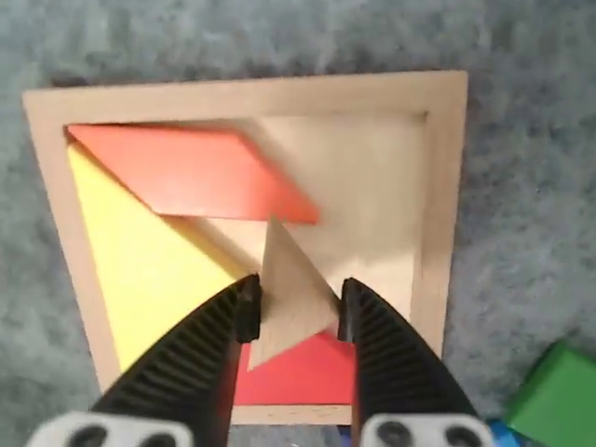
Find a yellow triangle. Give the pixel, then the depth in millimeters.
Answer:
(140, 271), 144 millimeters

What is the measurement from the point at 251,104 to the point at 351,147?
0.109 ft

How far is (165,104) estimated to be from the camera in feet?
0.409

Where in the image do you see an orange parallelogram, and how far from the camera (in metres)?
(195, 171), 0.130 metres

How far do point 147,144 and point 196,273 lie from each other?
0.044 m

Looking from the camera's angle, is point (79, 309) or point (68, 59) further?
point (79, 309)

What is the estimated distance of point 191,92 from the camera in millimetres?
123

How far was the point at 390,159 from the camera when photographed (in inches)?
5.22

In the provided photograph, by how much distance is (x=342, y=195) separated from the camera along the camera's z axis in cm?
13.8

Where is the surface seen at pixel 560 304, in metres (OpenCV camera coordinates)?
(0.095, 0.030, 0.151)

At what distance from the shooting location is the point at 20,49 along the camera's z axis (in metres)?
0.133

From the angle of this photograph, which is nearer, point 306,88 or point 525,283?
point 306,88

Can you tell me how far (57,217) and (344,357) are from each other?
10.9 cm

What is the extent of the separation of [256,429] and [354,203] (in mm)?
111

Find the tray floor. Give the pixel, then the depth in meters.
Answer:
(372, 177), 0.135 meters

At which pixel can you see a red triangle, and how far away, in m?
(298, 373), 0.154 m

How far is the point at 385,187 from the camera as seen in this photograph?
0.446ft

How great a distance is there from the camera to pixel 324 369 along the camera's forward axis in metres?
0.153

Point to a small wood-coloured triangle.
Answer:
[288,290]

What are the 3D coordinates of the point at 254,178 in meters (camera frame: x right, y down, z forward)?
(-0.012, -0.012, 0.128)

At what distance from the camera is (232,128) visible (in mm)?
130
